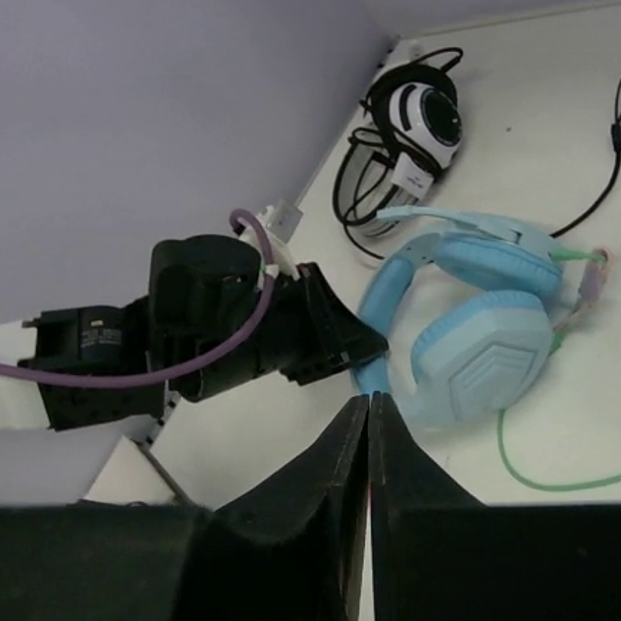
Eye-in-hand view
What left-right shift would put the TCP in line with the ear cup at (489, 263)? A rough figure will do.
right by 8 cm
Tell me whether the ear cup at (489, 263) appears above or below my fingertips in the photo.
above
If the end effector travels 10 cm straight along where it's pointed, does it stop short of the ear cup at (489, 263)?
yes
